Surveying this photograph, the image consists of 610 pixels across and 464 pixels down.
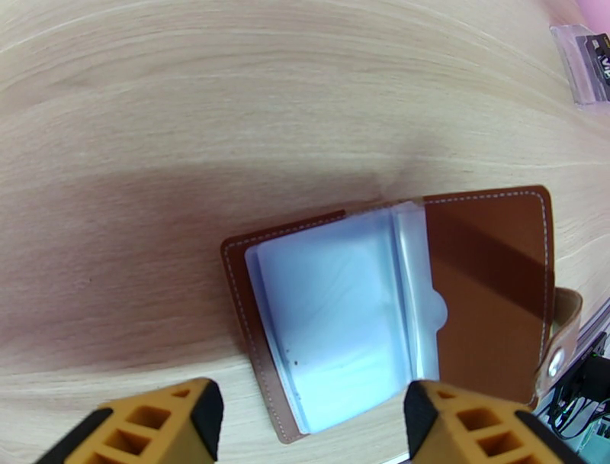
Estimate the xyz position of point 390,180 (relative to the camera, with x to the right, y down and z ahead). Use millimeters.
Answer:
(39, -28, 152)

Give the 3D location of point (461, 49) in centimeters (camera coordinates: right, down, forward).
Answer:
(10.2, -12.6, 16.7)

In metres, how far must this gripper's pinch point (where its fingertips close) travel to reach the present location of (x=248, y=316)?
0.047

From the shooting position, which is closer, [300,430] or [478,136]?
[300,430]

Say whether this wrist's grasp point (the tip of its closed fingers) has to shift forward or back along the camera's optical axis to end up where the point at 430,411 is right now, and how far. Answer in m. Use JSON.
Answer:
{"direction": "back", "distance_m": 0.019}

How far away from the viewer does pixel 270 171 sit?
13.3 centimetres

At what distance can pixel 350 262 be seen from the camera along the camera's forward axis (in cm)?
13.6

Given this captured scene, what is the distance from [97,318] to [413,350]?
15.1 cm

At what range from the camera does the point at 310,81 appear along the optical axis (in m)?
0.136

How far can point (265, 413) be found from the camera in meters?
0.139

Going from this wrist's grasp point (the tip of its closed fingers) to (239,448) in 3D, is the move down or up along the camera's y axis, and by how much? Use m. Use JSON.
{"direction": "down", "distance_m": 0.060}

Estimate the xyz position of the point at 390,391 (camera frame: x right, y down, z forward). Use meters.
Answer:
(0.042, 0.079, 0.148)

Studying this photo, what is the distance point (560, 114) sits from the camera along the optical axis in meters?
0.218

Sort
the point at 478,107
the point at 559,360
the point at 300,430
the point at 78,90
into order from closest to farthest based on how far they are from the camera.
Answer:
the point at 559,360 → the point at 78,90 → the point at 300,430 → the point at 478,107

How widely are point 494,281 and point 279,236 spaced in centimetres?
9.0

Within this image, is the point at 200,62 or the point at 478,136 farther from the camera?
the point at 478,136

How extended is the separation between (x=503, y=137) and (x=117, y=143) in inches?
8.97

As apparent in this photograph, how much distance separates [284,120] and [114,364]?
5.24 inches

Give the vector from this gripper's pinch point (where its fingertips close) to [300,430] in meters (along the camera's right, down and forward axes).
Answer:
(-0.007, 0.044, 0.044)

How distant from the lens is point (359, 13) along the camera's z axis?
0.463 ft

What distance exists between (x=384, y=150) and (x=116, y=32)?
0.479ft

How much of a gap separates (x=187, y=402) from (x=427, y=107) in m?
0.174

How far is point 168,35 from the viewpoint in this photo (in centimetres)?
11.2

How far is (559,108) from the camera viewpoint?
21.7cm

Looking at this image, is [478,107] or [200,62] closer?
[200,62]

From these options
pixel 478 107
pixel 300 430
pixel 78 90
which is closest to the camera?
pixel 78 90

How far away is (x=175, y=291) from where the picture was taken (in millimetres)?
123
